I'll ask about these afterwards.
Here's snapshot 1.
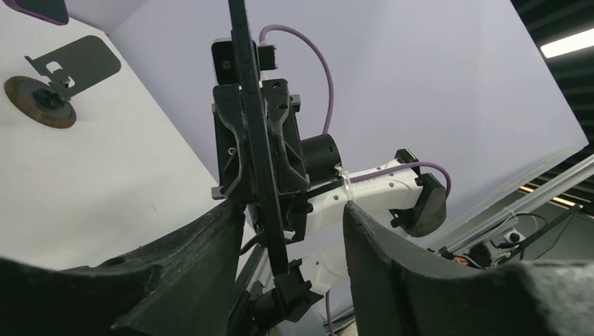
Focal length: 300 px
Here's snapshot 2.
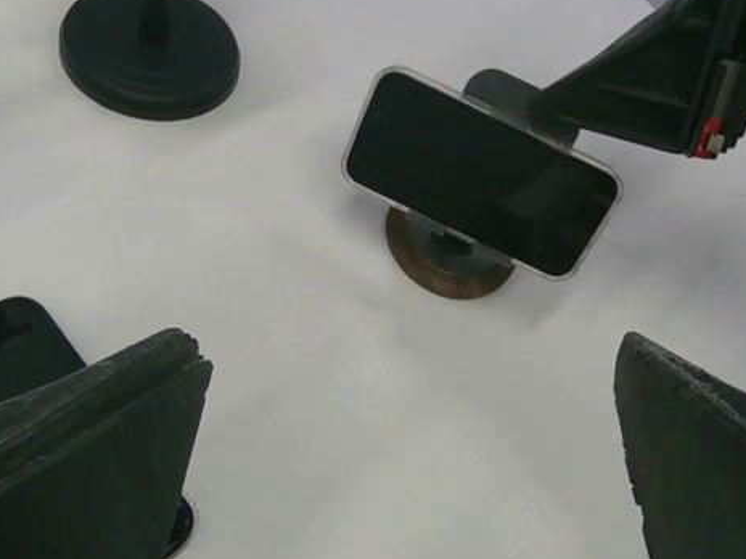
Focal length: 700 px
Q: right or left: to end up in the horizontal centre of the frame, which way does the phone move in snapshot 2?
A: left
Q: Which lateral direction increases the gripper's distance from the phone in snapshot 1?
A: right
